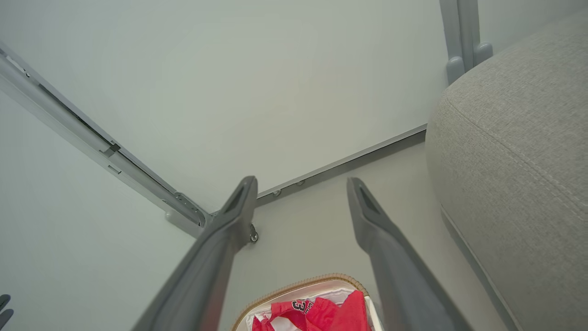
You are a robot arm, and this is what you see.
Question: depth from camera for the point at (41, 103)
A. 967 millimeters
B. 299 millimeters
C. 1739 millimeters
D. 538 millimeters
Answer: D.

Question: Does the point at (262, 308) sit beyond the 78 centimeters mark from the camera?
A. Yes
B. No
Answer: B.

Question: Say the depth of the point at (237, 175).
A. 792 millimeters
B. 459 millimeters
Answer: A.

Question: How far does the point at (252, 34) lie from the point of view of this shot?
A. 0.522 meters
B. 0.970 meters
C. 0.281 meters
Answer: A.

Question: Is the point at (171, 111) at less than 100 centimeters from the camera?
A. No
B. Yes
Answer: B.

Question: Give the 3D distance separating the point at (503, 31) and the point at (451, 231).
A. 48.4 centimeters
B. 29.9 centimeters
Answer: A.

